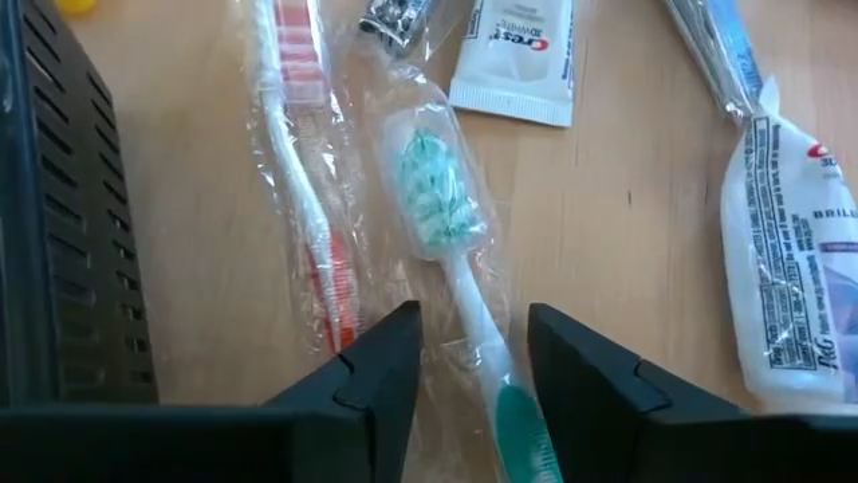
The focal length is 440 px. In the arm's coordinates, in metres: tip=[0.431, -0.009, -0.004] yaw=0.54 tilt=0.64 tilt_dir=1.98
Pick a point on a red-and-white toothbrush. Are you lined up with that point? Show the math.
Red-and-white toothbrush: pixel (306, 201)
Going straight down, the gripper lands at: (473, 321)
Gap right in the image: about -0.043 m
Gap up in the image: about 0.031 m
Image right, in the arm's axes = (cos(yaw), sin(yaw)) = (cos(0.54), sin(0.54)) = (0.858, 0.514)
Image up, in the arm's axes = (-sin(yaw), cos(yaw)) = (-0.514, 0.858)
Move = gap right * image right + gap up * image up = -0.043 * (0.858, 0.514) + 0.031 * (-0.514, 0.858) = (-0.053, 0.004) m
New position = tip + move = (0.431, -0.009) + (-0.053, 0.004) = (0.378, -0.005) m
Distance to move = sqrt((-0.053)^2 + 0.004^2) = 0.053 m
Lined up (within 0.02 m)? 0.053 >= 0.02, so no
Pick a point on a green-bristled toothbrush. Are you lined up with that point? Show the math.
Green-bristled toothbrush: pixel (449, 254)
Going straight down, the gripper lands at: (473, 321)
Gap right in the image: about -0.007 m
Gap up in the image: about 0.016 m
Image right, in the arm's axes = (cos(yaw), sin(yaw)) = (cos(0.54), sin(0.54)) = (0.858, 0.514)
Image up, in the arm's axes = (-sin(yaw), cos(yaw)) = (-0.514, 0.858)
Move = gap right * image right + gap up * image up = -0.007 * (0.858, 0.514) + 0.016 * (-0.514, 0.858) = (-0.014, 0.010) m
New position = tip + move = (0.431, -0.009) + (-0.014, 0.010) = (0.417, 0.001) m
Distance to move = sqrt((-0.014)^2 + 0.010^2) = 0.017 m
Lined up (within 0.02 m)? 0.017 < 0.02, so yes
